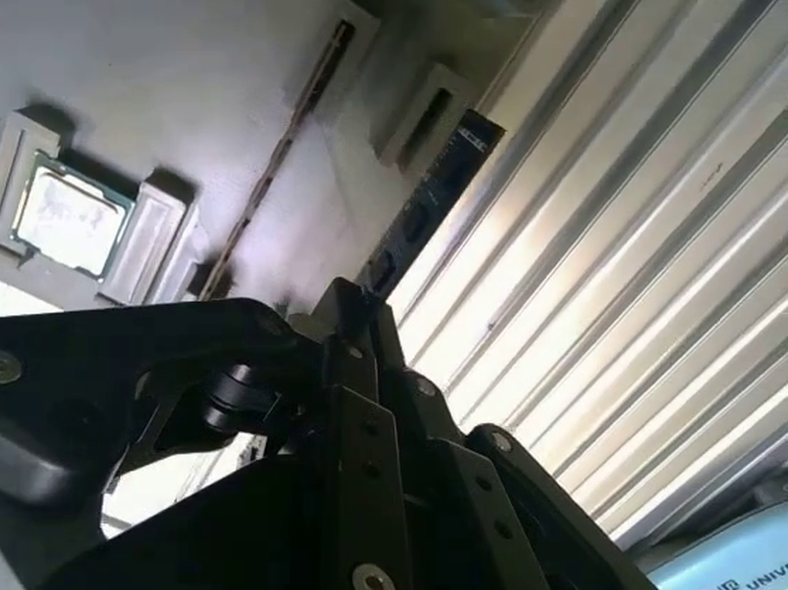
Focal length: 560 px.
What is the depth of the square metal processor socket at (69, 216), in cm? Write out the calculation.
Real size ≈ 3.6 cm
Edge pixels: (25, 195), (119, 240)
Size in the image = √((119 − 25)² + (240 − 195)²) = 104 px
Distance from the camera = focal length × real size ÷ size in the image = 560 × 3.6 ÷ 104 = 19.4 cm
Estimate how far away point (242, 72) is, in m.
0.19
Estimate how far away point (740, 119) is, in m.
0.20
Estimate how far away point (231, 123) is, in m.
0.20
